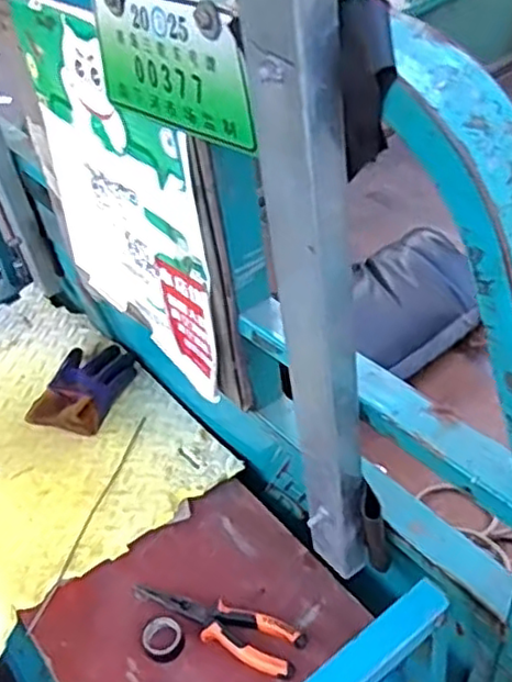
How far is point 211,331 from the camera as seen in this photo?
0.70 meters

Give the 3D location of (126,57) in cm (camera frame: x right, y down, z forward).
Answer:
(-10.4, -22.7, 58.0)

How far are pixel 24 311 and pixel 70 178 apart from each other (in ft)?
1.50

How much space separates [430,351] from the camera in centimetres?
111.8

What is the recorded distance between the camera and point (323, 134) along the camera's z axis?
413mm

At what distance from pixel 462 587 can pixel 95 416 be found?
554mm

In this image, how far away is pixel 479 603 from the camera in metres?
0.58

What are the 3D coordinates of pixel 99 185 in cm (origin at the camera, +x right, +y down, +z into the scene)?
(-16.2, -16.0, 73.6)

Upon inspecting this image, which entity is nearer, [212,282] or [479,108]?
[479,108]

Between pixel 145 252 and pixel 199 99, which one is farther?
pixel 145 252

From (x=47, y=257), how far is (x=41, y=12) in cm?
55.1

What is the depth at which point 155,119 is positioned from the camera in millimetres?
588

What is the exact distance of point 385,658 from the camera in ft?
1.74

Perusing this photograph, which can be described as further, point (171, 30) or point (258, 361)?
point (258, 361)

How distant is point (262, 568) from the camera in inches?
31.43

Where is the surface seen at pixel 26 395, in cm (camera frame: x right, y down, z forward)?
(-34.4, 8.2, 105.2)

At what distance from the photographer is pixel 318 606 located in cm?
75.2

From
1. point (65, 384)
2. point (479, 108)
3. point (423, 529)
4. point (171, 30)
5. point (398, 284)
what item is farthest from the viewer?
point (398, 284)

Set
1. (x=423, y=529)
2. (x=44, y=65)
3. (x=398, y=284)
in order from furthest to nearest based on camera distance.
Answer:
(x=398, y=284) > (x=44, y=65) > (x=423, y=529)

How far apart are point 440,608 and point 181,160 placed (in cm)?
41.0

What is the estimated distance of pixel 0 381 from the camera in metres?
1.08

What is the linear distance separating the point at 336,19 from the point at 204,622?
594mm

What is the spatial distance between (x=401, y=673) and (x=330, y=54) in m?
0.57
